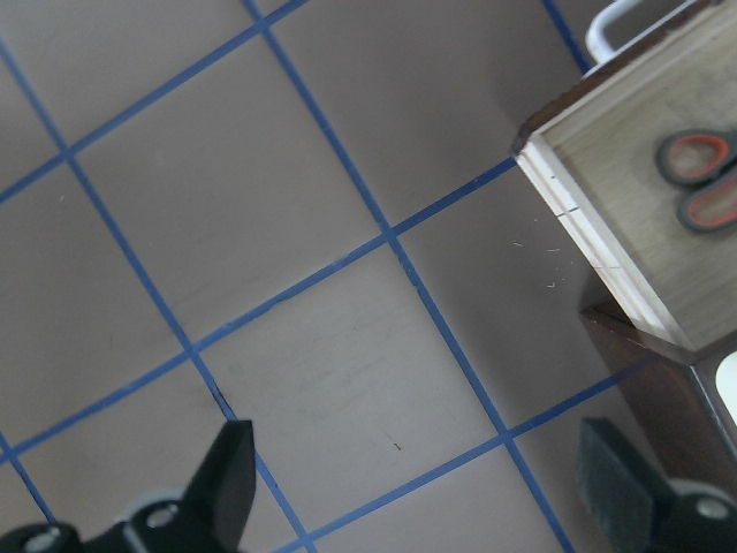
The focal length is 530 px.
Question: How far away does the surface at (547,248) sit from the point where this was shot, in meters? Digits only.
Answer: 0.521

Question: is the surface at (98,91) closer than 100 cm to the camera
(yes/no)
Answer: yes

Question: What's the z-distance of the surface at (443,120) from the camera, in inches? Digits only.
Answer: 20.5

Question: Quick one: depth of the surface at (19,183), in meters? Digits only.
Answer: 0.553

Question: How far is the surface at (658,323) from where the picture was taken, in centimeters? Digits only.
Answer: 39.0

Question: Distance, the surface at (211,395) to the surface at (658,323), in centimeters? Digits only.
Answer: 41.9

